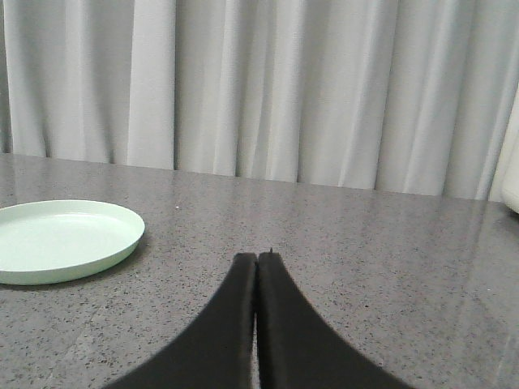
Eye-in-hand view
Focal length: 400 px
Prompt: Side offset from my fingertips to the plate seen at (57, 241) (mm)? No need to be exact.
Response: 217 mm left

Prompt: From the tips of the fingers, how far forward along the approach axis is the plate seen at (57, 241) (mm)? No need to be exact.
Response: roughly 287 mm

